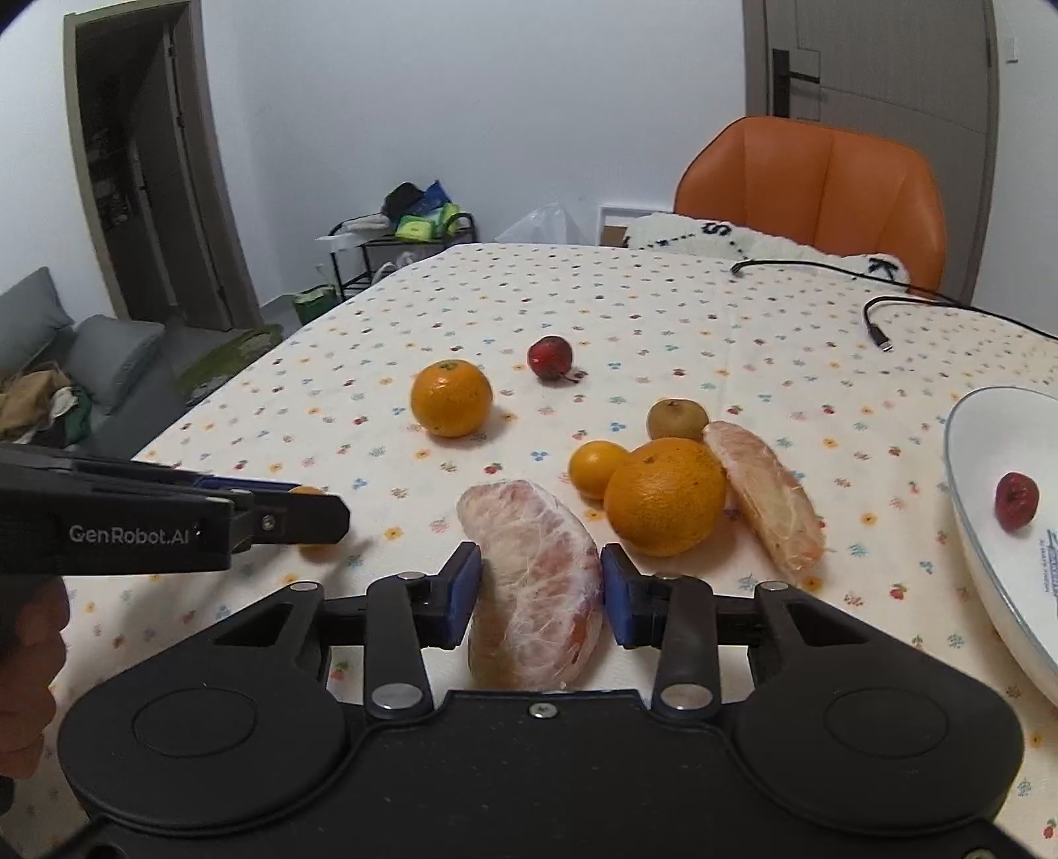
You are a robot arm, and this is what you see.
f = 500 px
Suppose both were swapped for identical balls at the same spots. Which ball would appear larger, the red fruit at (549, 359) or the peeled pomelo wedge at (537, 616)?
the peeled pomelo wedge
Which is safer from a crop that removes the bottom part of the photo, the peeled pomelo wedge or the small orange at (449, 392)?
the small orange
